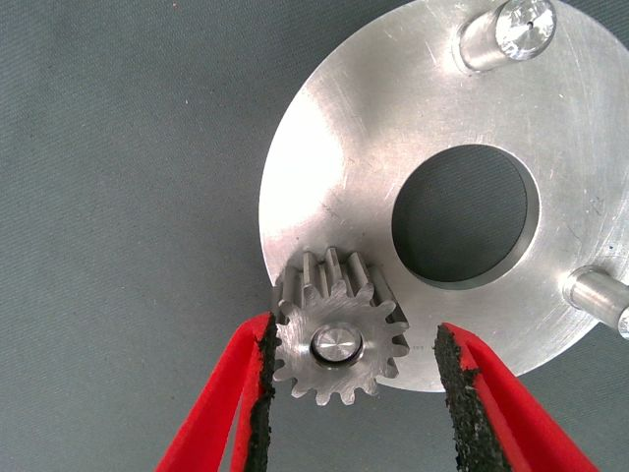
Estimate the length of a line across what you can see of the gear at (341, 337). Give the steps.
Actual size: about 3.9 cm
Edges: (340, 396), (344, 264)
Size in the image = sqrt((344 - 340)^2 + (396 - 264)^2) = 132 px
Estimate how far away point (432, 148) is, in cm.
11.9
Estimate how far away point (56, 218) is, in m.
0.123
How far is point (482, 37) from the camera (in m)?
0.099
